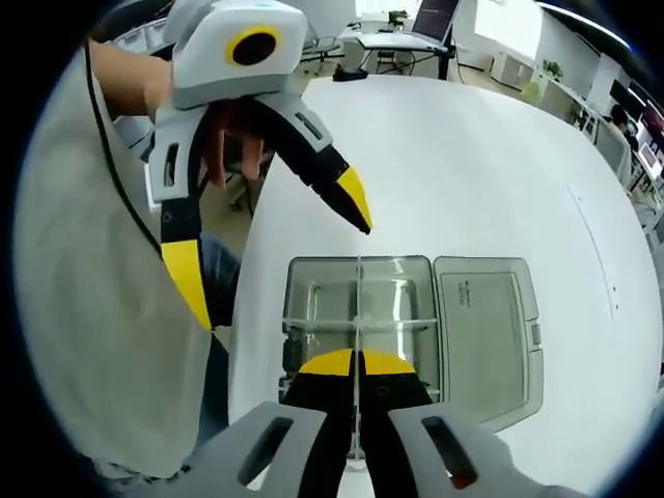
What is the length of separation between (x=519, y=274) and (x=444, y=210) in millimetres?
118

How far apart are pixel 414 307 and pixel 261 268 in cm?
16.4

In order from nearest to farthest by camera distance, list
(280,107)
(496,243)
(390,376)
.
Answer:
(390,376) < (280,107) < (496,243)

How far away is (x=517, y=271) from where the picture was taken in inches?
7.08

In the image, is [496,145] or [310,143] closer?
[310,143]

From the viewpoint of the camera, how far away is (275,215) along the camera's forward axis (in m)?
0.260

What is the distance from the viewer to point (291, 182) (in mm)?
285

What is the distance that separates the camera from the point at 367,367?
0.286 ft

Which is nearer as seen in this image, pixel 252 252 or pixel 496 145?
pixel 252 252

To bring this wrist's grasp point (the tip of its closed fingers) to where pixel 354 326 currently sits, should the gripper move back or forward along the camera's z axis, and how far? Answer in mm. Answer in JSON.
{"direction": "forward", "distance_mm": 65}

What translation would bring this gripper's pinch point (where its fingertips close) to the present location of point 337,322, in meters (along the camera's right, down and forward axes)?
(-0.021, 0.008, 0.067)

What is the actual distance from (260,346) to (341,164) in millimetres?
179

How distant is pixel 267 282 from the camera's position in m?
0.220

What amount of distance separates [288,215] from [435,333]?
0.675ft

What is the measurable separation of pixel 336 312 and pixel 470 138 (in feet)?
1.231

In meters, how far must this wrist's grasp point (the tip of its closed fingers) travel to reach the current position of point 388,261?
0.072

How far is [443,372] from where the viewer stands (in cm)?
13.3

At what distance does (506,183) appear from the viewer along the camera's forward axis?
265 mm

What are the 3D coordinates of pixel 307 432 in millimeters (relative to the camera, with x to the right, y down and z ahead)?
(-11, 48, 44)

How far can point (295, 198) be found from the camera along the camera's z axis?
27.0 cm

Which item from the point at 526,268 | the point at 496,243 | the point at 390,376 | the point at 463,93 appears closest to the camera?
the point at 390,376

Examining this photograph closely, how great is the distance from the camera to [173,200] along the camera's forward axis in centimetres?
8.8

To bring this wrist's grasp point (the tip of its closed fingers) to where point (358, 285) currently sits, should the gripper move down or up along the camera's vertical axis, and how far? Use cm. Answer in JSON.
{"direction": "up", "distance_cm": 2.4}

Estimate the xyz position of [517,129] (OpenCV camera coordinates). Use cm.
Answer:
(41.2, -30.2, 35.1)

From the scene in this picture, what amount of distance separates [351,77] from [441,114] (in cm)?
29.3

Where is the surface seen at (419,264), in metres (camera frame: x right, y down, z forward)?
(0.059, 0.009, 0.174)

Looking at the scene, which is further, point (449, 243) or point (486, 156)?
point (486, 156)
